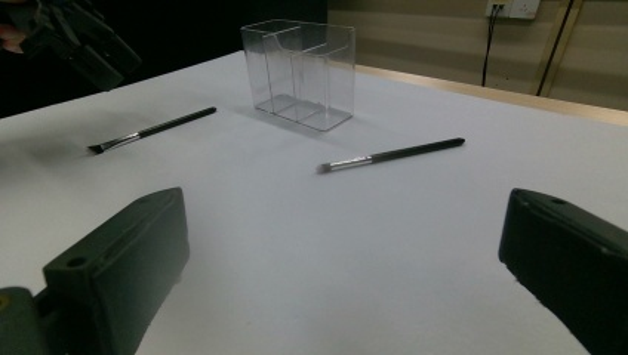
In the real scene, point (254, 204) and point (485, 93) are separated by 0.398 m, point to point.
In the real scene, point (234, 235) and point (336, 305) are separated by 0.094 m, point to point.
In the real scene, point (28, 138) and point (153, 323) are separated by 0.361 m, point to point.
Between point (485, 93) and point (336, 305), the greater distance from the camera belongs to point (485, 93).
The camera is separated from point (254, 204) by 0.265 m.
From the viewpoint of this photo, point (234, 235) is 0.238 m away.
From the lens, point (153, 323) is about 0.185 m away.
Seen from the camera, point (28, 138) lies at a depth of 0.397 m.
